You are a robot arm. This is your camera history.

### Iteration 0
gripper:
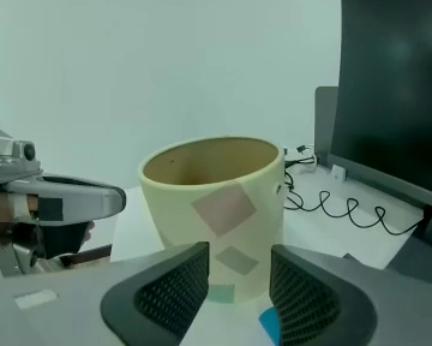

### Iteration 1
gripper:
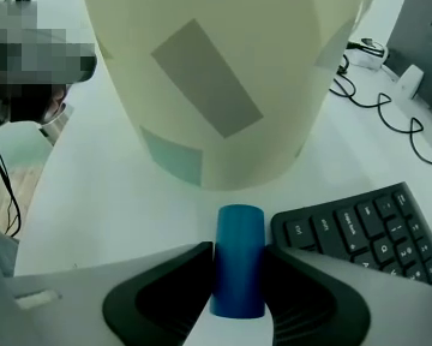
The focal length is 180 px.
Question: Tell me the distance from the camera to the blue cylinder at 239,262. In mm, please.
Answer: 99 millimeters

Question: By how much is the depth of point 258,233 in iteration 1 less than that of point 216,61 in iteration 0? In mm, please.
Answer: 432 millimeters

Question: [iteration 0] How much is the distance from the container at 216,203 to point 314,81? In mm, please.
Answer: 731 millimeters

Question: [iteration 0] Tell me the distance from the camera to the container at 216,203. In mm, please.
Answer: 147 millimeters

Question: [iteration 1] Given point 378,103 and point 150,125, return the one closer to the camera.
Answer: point 150,125

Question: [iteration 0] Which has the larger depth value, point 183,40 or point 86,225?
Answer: point 183,40

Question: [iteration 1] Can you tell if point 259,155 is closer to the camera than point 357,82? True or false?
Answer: true

